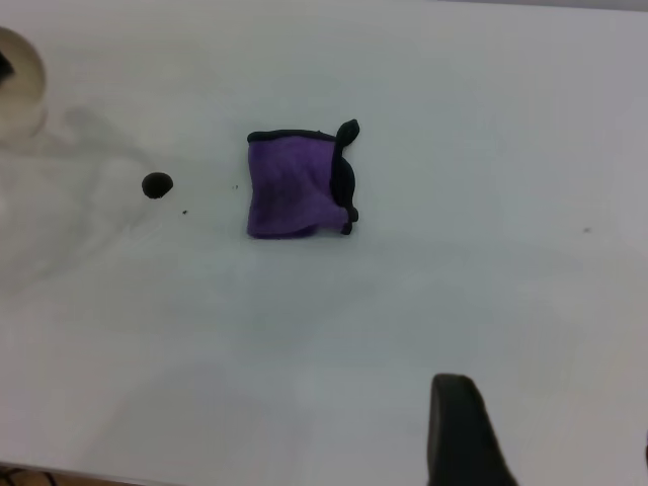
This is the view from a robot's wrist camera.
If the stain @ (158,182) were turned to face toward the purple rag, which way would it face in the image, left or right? Right
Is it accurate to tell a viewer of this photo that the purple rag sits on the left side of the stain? No
